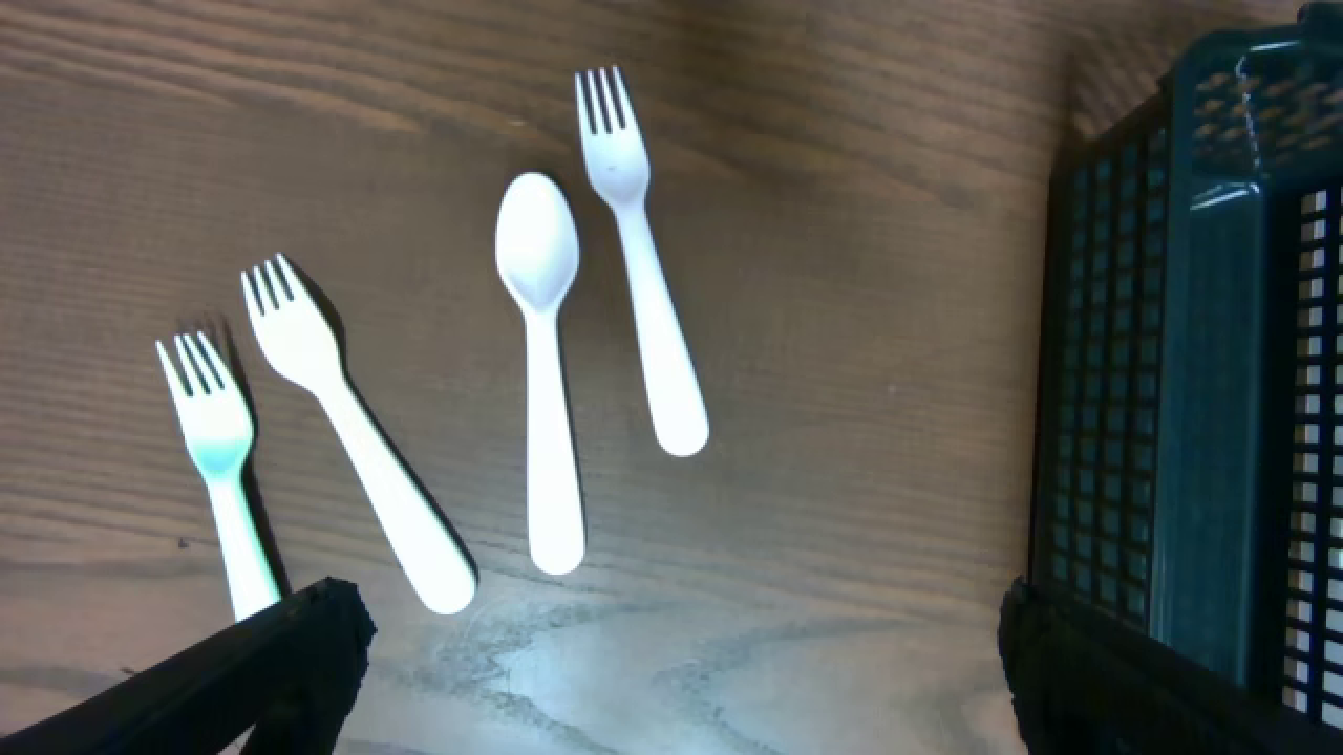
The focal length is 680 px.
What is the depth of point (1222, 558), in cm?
29.8
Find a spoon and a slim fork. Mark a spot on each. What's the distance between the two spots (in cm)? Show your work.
Spoon: pixel (534, 231), depth ≈ 27.4 cm
Slim fork: pixel (609, 126), depth ≈ 28.2 cm
Difference in the image plane ≈ 5.4 cm
Depth difference = 28.2 - 27.4 = 0.8 cm
Distance = √(difference in the image plane² + depth difference²) = √(5.4² + 0.8²) = 5.5 cm
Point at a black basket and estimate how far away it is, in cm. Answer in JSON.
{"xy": [1239, 389], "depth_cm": 30.0}
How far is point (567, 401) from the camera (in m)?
0.282
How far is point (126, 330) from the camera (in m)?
0.268
